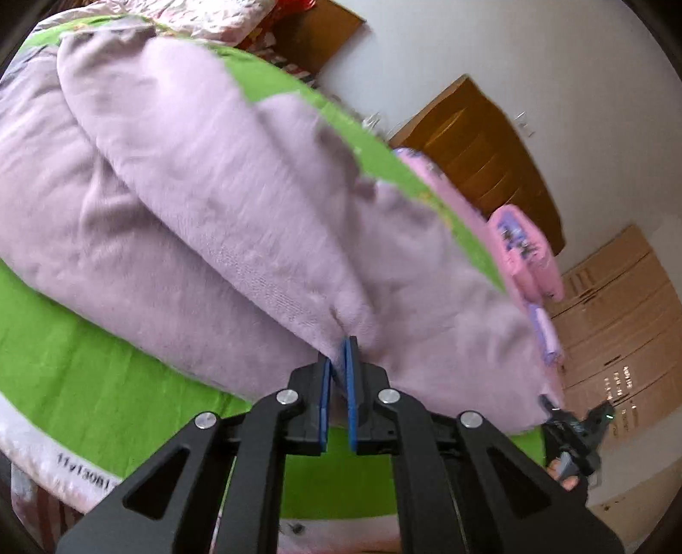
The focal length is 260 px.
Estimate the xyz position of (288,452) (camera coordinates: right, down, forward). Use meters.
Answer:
(-0.015, 0.050, 0.063)

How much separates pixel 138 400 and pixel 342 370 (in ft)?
0.282

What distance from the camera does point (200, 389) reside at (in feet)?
0.304

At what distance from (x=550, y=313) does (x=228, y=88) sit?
310.4cm

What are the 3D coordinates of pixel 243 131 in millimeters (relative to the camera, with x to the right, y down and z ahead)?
(-58, -87, 133)

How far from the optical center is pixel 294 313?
109 millimetres

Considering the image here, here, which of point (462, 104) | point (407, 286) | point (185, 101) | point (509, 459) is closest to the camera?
point (509, 459)

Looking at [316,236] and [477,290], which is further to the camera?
[477,290]

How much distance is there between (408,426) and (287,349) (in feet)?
0.241

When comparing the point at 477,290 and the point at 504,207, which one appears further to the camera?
the point at 504,207

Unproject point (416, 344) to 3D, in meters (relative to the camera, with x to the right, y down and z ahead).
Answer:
(0.055, 0.049, 0.184)

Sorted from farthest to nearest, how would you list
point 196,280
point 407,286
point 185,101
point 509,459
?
point 407,286
point 185,101
point 196,280
point 509,459

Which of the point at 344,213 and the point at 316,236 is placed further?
the point at 344,213

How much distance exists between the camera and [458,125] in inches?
47.67

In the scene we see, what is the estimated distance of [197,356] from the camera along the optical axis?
9.2cm

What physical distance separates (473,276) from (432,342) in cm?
18.1

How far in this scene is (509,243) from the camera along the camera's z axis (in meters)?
1.342

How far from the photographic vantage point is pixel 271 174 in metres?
0.131

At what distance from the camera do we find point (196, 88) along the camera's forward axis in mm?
133

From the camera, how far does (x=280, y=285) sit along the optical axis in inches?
4.42

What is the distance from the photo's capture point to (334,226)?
0.163 m

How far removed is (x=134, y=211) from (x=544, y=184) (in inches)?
86.37

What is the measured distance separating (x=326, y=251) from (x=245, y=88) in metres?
0.260
